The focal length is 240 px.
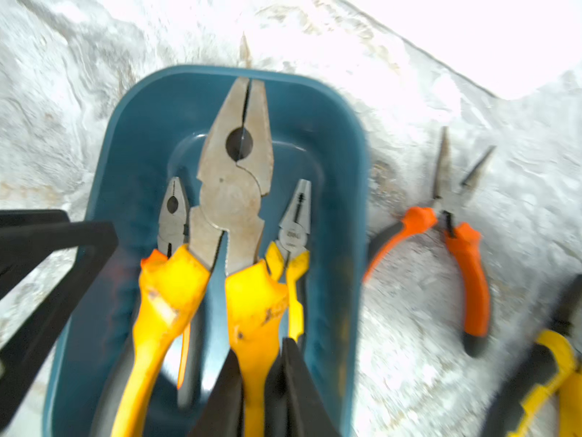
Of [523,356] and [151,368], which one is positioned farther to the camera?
[523,356]

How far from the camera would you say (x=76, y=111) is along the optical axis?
204mm

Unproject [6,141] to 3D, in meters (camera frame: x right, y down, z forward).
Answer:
(-0.258, -0.065, 0.194)

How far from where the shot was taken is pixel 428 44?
0.792ft

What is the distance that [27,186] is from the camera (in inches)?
7.48

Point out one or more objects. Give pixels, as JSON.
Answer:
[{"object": "large pliers", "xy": [235, 171]}]

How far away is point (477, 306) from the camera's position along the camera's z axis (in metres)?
0.199

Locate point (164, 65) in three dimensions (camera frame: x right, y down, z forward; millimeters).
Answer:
(-120, -135, 218)

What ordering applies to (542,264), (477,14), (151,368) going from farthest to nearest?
(542,264)
(477,14)
(151,368)

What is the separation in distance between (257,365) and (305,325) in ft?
0.417

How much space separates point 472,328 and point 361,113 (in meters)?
0.183

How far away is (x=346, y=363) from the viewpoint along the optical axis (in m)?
0.138

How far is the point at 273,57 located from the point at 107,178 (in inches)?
6.96

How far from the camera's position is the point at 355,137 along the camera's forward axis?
6.17 inches

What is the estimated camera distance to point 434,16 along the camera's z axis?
216mm

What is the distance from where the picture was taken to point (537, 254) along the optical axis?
0.738 feet

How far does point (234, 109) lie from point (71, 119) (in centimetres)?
20.5

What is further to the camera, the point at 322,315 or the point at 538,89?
the point at 538,89
